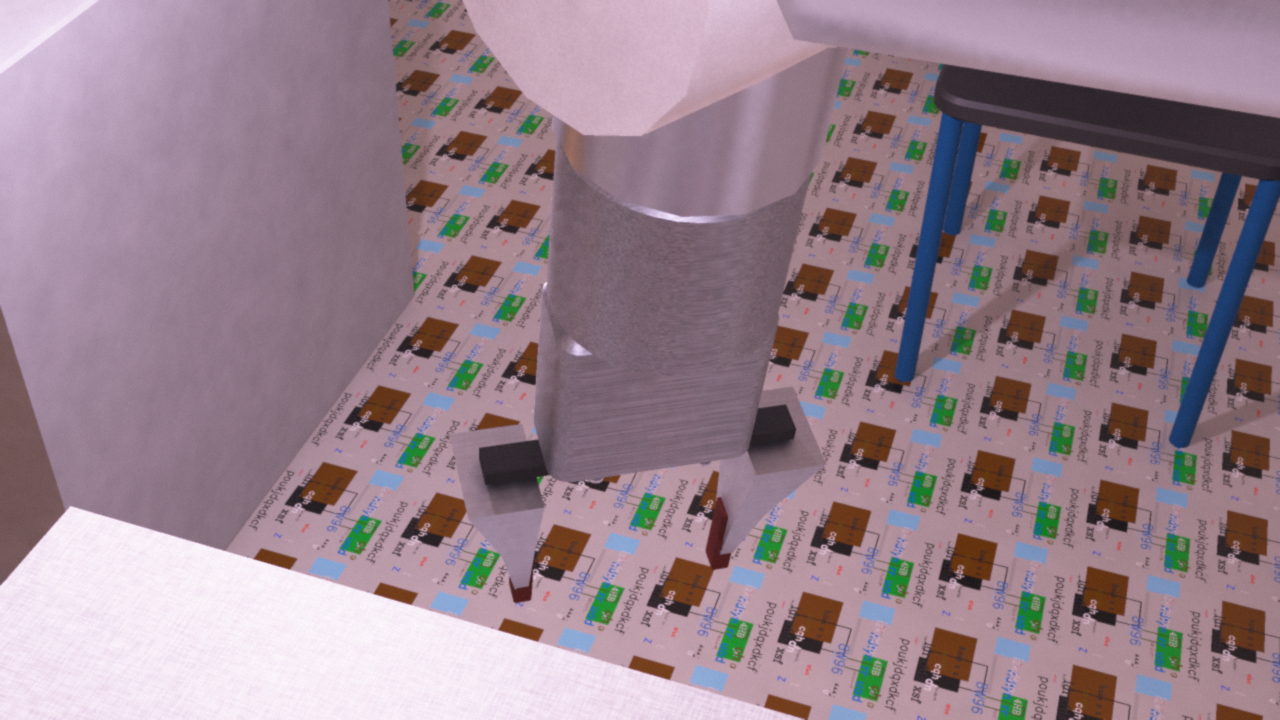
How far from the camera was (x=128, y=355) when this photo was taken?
154.9 cm

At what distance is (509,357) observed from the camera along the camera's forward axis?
214.8 centimetres

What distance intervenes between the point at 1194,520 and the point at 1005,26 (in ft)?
6.009

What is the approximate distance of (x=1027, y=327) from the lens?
2232 mm

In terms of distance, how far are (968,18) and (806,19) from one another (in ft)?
0.136

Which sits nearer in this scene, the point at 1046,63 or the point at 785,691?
the point at 1046,63

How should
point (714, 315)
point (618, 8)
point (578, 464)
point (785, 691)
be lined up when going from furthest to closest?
1. point (785, 691)
2. point (578, 464)
3. point (714, 315)
4. point (618, 8)

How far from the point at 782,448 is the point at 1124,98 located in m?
1.515

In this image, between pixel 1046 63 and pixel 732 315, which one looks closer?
pixel 1046 63

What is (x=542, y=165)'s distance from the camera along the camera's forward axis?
2.528 meters

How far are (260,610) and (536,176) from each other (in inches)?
63.48

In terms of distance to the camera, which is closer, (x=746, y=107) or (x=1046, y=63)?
(x=1046, y=63)

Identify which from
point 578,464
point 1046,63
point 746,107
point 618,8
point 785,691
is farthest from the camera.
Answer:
point 785,691

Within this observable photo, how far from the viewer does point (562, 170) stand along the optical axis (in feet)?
1.210

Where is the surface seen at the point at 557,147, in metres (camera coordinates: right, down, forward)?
(-0.020, -0.052, 0.371)

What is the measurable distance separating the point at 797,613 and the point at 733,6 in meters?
1.581

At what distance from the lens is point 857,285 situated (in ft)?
7.543

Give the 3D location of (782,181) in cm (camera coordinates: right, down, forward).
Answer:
(3.3, -4.2, 35.2)

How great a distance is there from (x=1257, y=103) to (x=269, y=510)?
178.6 centimetres

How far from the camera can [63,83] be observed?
1.348m

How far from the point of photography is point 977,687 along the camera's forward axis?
1.728m

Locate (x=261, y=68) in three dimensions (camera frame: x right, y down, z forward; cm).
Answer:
(-42.0, -32.4, 167.2)

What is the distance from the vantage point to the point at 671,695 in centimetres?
91.8
